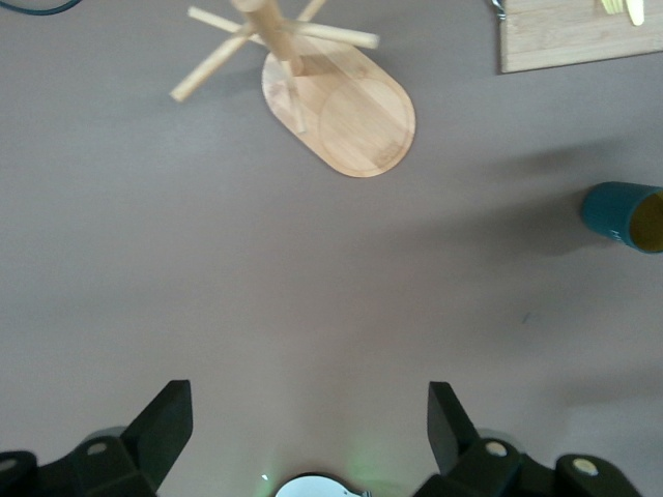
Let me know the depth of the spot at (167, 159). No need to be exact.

22 in

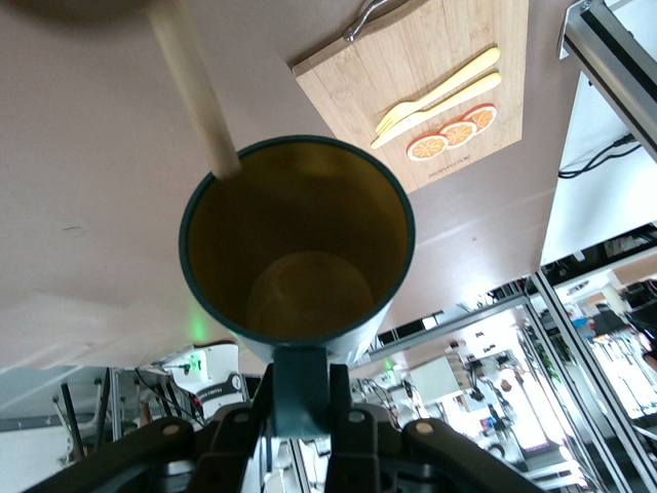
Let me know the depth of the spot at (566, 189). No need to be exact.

36 in

